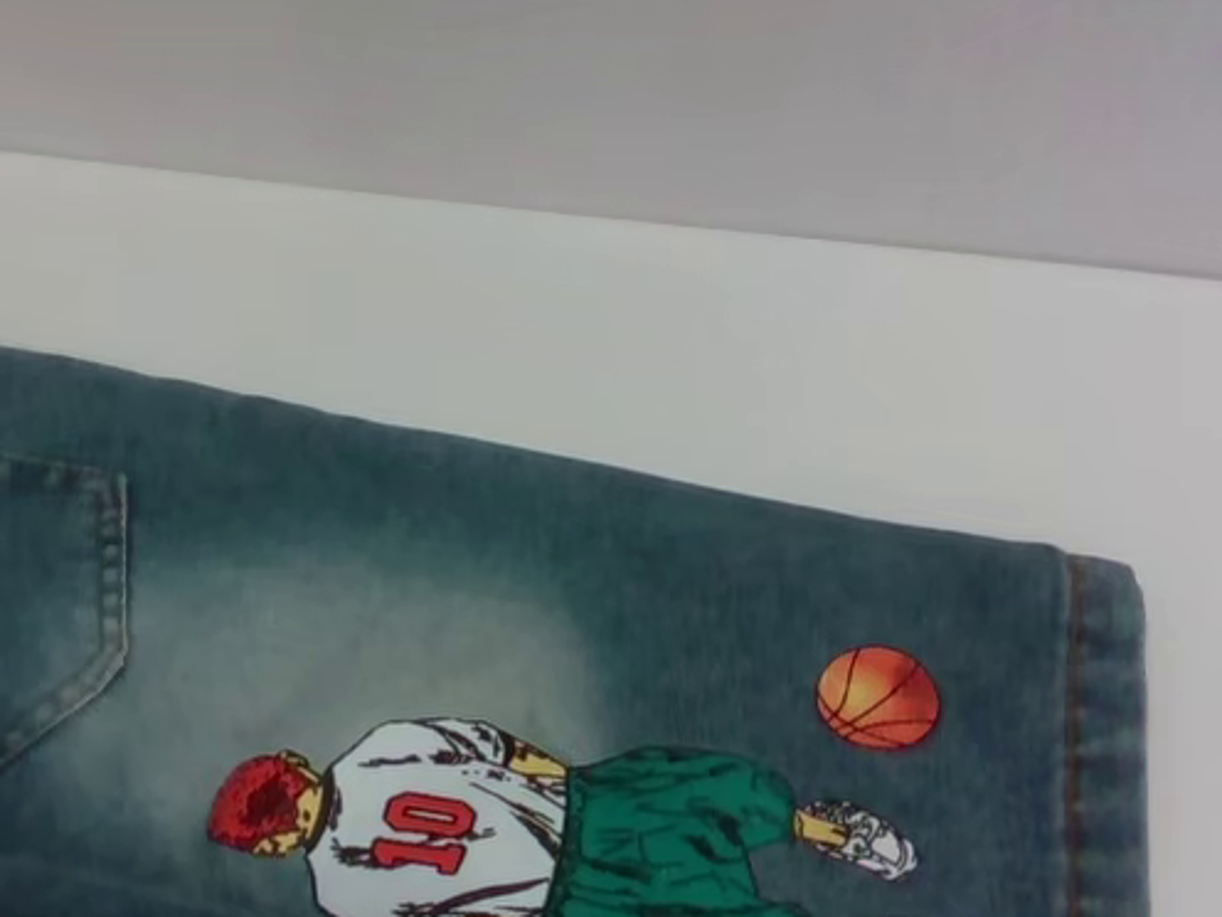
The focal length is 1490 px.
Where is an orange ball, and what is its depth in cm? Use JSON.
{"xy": [880, 703], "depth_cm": 34.7}
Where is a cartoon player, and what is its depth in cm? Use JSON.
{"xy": [452, 841], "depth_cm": 34.0}
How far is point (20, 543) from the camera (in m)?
0.41
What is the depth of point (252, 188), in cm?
50.4
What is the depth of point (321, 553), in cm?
39.4
